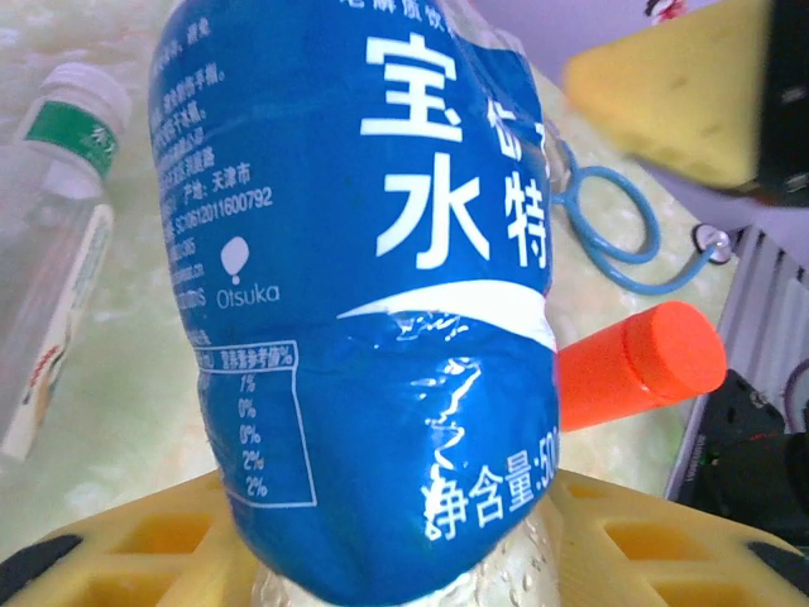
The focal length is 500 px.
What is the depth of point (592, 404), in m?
0.294
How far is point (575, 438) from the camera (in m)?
0.339
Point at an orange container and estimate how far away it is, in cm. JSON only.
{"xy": [659, 359], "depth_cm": 24.7}
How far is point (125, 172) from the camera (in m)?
0.290
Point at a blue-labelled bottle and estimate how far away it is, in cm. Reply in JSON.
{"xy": [349, 158], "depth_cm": 5.2}
